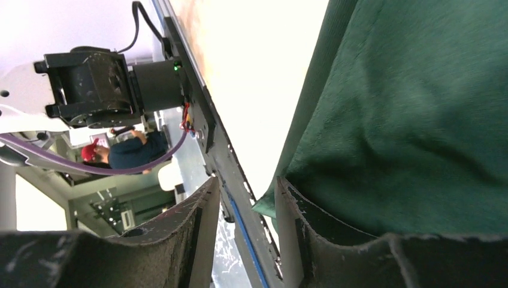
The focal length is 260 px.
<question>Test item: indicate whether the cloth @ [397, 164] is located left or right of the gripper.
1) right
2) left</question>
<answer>1)</answer>
